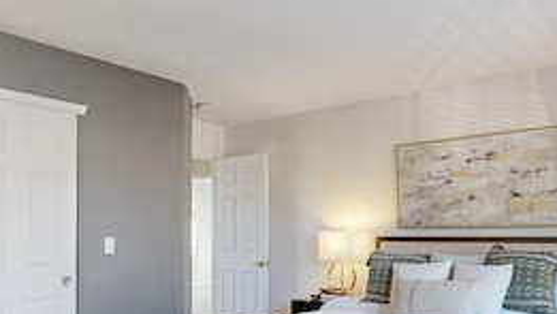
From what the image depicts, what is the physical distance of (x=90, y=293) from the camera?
355cm

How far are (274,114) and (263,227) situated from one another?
3.66 ft

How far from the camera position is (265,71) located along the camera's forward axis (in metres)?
3.93

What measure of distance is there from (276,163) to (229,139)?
2.39 ft

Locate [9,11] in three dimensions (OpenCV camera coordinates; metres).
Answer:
(-1.40, -0.74, 3.10)

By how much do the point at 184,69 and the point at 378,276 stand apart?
6.68ft

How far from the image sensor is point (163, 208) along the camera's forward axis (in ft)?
13.2

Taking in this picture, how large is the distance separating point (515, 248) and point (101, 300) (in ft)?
9.54

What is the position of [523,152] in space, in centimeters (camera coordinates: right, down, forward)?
(181, -3, 362)

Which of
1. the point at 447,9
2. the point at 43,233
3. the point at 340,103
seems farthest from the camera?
the point at 340,103

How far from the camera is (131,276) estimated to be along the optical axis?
12.4ft

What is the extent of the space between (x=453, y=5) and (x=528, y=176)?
60.3 inches

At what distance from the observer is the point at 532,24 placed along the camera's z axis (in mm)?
2923

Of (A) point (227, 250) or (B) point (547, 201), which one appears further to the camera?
(A) point (227, 250)

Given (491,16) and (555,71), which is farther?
(555,71)

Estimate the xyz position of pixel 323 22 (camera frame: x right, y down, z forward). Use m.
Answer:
(0.28, -0.74, 3.04)

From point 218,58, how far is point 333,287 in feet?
7.33

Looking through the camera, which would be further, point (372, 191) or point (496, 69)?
point (372, 191)

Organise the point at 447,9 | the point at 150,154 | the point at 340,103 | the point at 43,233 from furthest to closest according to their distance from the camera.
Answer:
the point at 340,103, the point at 150,154, the point at 43,233, the point at 447,9

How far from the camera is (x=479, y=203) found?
379 centimetres

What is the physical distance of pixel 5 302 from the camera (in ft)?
10.5

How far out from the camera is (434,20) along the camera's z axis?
115 inches

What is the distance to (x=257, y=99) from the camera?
469cm
